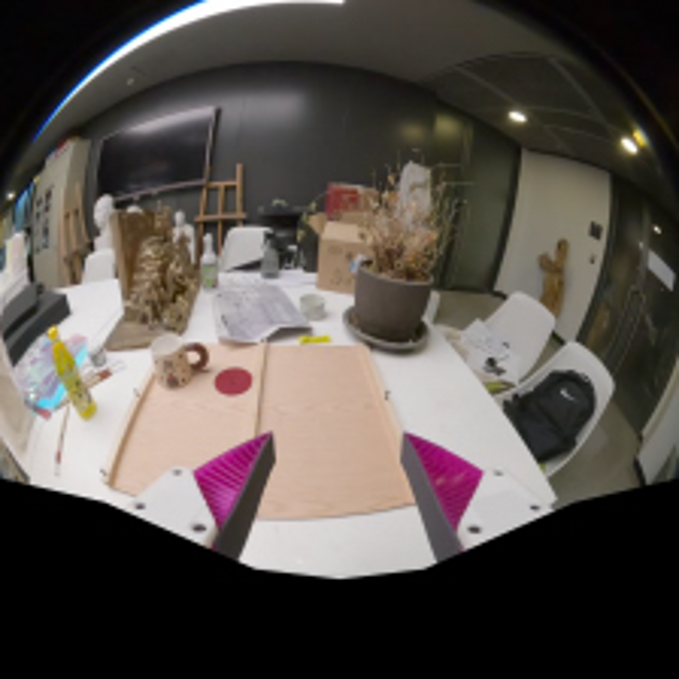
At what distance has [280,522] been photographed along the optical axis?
0.32 metres

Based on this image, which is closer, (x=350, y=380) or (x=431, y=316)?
(x=350, y=380)

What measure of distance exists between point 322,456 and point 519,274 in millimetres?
4128

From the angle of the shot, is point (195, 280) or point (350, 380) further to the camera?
point (195, 280)

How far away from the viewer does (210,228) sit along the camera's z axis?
2244 mm

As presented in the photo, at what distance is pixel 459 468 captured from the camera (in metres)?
0.11

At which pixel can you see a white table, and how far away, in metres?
(456, 389), 0.632 metres

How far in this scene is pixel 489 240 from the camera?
3.27 metres

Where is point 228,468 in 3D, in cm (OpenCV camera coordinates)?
(-5.4, 6.3, 10.9)

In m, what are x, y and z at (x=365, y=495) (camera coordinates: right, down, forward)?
(0.041, 0.254, 0.374)

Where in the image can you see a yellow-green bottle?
[68,374]

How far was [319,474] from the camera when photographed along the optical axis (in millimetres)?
402

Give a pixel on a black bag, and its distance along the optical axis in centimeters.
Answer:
[556,413], 71.9 centimeters

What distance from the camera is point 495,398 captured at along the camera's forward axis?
41.67 inches

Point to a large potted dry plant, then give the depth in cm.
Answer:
[392,295], 66.9 cm

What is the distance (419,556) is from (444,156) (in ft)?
11.21

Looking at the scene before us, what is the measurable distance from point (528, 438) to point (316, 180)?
102.82 inches

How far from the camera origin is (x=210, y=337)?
27.49 inches

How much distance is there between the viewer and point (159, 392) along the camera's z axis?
1.604 feet

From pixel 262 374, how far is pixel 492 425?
551 mm

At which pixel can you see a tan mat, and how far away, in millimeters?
[304, 419], 502 millimeters

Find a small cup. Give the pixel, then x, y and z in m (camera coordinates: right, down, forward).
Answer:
[183, 359], at (-0.343, 0.045, 0.508)

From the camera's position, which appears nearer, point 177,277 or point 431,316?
point 177,277
